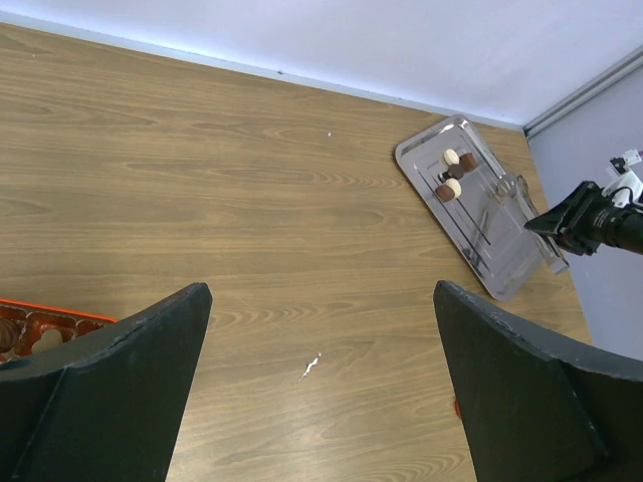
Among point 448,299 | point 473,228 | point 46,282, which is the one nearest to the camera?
point 448,299

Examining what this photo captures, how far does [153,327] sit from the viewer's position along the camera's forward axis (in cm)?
10.3

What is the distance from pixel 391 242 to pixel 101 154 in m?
0.44

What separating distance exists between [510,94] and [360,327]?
64.0cm

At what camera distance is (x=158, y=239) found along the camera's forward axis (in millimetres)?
498

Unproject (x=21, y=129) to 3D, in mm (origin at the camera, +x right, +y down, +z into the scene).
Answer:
(-370, -140, 473)

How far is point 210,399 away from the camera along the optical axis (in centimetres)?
46.2

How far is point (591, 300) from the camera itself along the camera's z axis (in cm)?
85.5

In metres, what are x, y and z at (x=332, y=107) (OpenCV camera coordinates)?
(0.013, -0.245, 0.706)

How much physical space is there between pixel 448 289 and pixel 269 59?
0.64m

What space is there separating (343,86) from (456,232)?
1.135 feet

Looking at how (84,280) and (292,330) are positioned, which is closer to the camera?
(84,280)

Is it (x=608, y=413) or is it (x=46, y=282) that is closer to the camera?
(x=608, y=413)

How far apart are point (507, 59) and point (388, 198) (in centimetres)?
37.1

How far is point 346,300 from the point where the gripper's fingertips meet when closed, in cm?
44.2

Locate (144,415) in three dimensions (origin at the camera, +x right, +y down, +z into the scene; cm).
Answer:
(-4.6, 4.3, 9.8)

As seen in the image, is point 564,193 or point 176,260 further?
point 564,193

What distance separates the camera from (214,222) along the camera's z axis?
1.765 ft

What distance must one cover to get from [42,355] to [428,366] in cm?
59.3

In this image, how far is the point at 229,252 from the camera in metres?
0.53

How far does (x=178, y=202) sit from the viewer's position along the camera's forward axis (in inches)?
20.70

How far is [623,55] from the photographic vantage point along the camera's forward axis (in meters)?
0.78

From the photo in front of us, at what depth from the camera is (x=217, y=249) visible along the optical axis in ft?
1.73

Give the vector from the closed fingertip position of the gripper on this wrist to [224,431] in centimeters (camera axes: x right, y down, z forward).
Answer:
(-11.6, 20.2, 30.8)

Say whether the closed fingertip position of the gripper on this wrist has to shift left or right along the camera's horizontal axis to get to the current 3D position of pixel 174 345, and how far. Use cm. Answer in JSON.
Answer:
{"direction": "left", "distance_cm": 4.3}

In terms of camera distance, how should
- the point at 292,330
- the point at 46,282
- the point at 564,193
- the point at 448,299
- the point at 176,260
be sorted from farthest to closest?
the point at 564,193, the point at 292,330, the point at 176,260, the point at 46,282, the point at 448,299

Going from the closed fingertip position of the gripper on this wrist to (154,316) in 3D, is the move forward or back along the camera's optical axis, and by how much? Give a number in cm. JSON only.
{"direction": "back", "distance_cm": 4.2}
